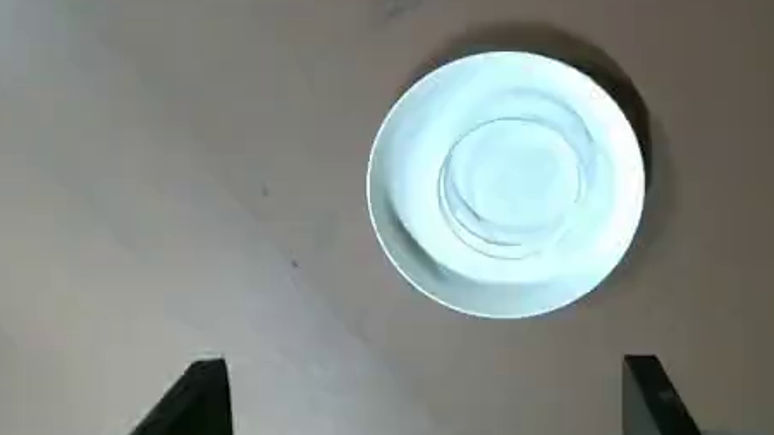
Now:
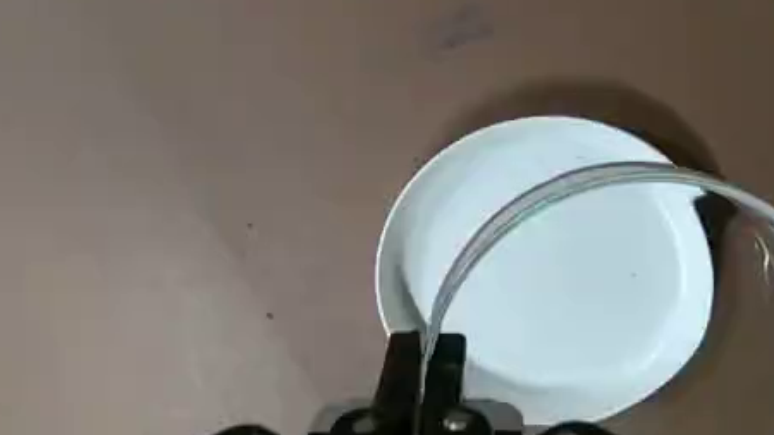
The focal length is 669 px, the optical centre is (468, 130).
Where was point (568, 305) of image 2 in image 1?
[531, 207]
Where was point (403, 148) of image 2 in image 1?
[374, 101]
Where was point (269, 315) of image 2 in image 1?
[292, 259]
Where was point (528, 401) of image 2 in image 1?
[514, 294]
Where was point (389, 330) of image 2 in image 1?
[389, 251]
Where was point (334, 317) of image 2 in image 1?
[345, 251]
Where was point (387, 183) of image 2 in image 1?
[367, 132]
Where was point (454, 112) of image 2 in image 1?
[410, 65]
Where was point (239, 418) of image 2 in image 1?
[283, 351]
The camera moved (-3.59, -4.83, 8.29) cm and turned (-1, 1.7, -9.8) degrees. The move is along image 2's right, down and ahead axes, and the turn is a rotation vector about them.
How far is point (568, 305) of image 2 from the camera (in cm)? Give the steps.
Same point in image 1: (531, 207)
Lens distortion: small
Without the rotation = (531, 207) rotated by (1, -1.7, 9.8) degrees = (498, 203)
Disparity in y = 203 - 305 = -102 px
Pixels from centre = 203 - 130 = 73 px
Depth = (focal length × move down - pixels from centre × move ahead) / disparity = (669 × (-4.83) - 73 × 8.29) / (-102) = (-3231.27 - 605.17) / (-102) = -3836.44 / (-102) = 37.6 cm
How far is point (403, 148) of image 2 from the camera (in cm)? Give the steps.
Same point in image 1: (374, 101)
Lens distortion: small
Without the rotation = (374, 101) rotated by (1, -1.7, 9.8) degrees = (361, 72)
Disparity in y = 72 - 148 = -76 px
Pixels from centre = 72 - 130 = -58 px
Depth = (focal length × move down - pixels from centre × move ahead) / disparity = (669 × (-4.83) - (-58) × 8.29) / (-76) = (-3231.27 - (-480.82)) / (-76) = -2750.45 / (-76) = 36.2 cm
